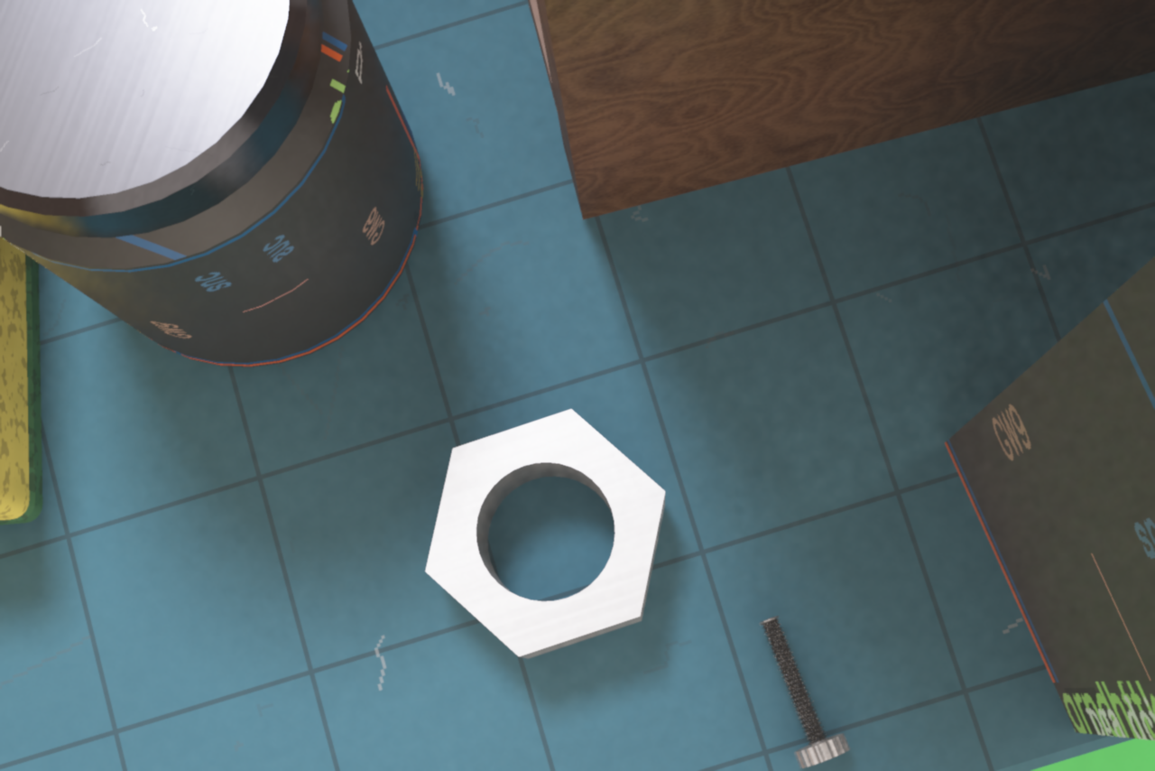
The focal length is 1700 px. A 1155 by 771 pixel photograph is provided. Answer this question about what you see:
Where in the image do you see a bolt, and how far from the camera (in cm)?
(801, 701), 30.5 cm

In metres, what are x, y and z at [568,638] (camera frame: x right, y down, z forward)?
(-0.001, 0.044, 0.295)

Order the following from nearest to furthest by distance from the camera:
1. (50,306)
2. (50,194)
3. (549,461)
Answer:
(50,194)
(549,461)
(50,306)

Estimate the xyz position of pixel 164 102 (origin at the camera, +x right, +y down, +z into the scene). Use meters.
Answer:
(-0.056, -0.038, 0.229)

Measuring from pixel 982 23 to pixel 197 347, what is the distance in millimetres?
146

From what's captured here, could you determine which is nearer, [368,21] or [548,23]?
[548,23]

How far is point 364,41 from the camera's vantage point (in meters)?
0.267

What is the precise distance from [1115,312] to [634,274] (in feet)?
0.454

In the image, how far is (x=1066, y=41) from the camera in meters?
0.297

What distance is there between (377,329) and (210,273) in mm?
73

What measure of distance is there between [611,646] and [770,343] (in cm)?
6.5

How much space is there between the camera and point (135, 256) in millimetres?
245

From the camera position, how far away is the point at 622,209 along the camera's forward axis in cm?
32.9

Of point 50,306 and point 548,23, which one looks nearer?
point 548,23

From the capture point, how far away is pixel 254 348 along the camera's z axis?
306 mm

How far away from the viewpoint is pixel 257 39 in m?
0.230

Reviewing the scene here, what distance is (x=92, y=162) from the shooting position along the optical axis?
0.228 m

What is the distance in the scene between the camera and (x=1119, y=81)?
1.079 feet
